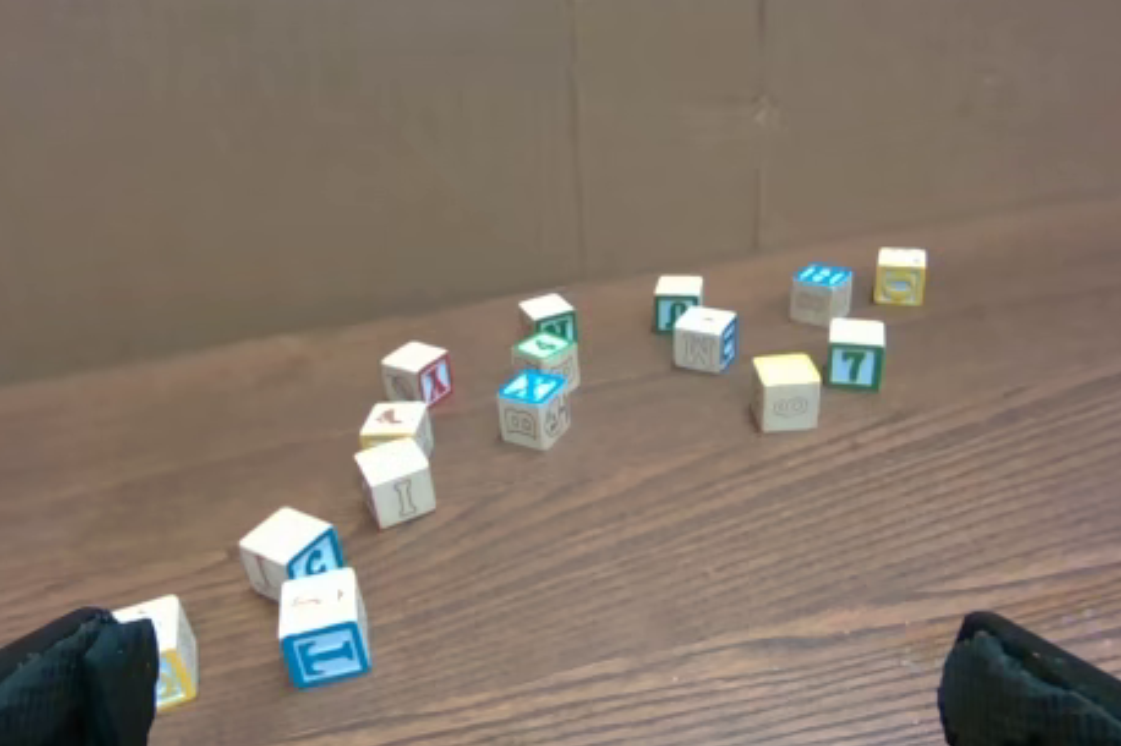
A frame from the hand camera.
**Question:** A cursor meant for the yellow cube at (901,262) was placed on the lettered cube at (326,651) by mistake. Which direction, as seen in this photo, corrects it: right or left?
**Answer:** right

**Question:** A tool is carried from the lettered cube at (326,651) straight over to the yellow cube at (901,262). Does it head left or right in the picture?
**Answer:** right

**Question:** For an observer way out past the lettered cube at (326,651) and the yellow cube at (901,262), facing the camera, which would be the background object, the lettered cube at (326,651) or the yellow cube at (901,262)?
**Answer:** the lettered cube

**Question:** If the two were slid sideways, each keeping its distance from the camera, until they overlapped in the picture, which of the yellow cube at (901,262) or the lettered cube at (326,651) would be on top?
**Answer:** the lettered cube

